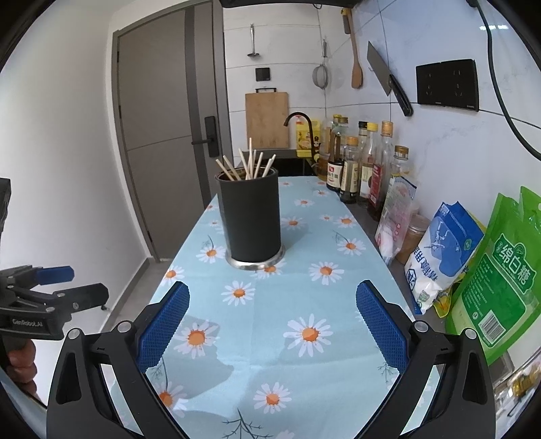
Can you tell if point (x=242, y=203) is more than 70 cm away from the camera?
nope
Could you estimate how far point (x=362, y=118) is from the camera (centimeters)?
From where the picture was taken, point (x=362, y=118) is about 62.4 cm away.
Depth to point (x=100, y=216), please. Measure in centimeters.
In camera coordinates, point (x=100, y=216) has a depth of 114.9 cm.
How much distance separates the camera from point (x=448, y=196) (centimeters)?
Point (x=448, y=196) appears at a camera distance of 27.4 cm.
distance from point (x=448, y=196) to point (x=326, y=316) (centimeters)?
Between point (x=448, y=196) and point (x=326, y=316), the distance is 30.6 cm.
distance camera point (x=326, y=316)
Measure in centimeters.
Point (x=326, y=316) sits 27.2 cm from the camera.
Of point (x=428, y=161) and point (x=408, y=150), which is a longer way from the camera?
Between point (x=428, y=161) and point (x=408, y=150), the object deeper in the scene is point (x=408, y=150).
